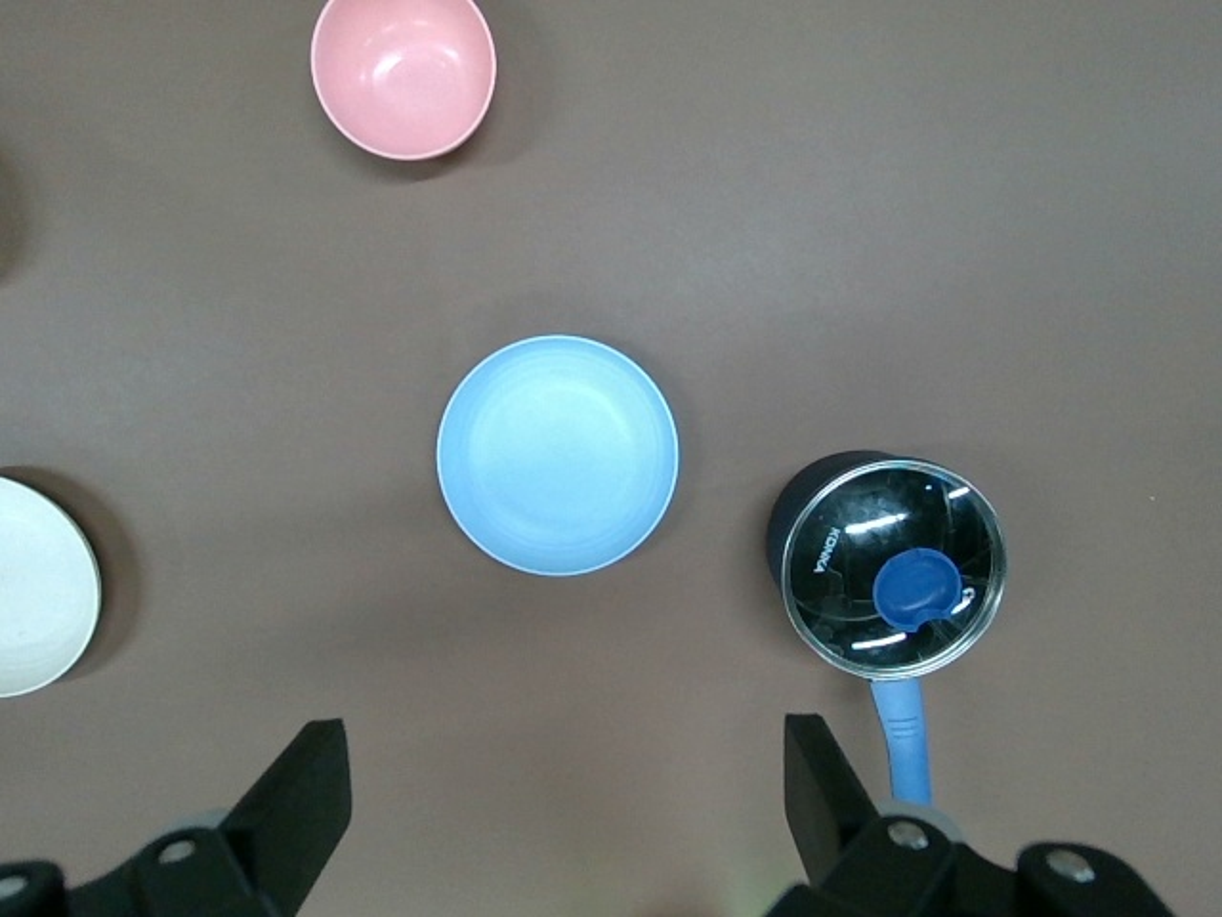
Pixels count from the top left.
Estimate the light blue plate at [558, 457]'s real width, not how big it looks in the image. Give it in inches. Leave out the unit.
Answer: 7.8
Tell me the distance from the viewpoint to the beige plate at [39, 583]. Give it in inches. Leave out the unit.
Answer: 24.5
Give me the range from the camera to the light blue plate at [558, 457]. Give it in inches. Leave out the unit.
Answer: 24.5
